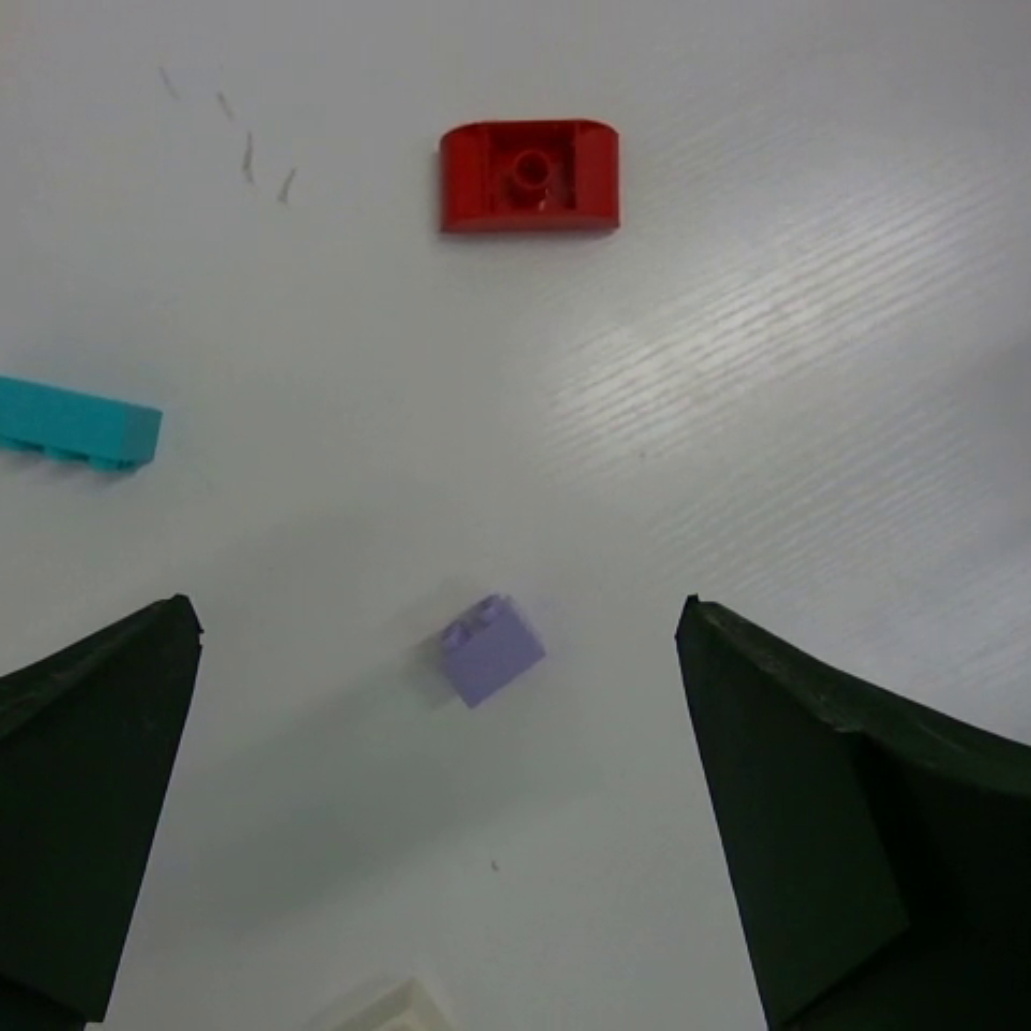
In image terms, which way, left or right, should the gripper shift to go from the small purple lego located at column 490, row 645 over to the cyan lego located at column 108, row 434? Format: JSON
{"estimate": "left"}
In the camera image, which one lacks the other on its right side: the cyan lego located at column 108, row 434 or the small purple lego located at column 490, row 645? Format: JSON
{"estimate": "the small purple lego"}
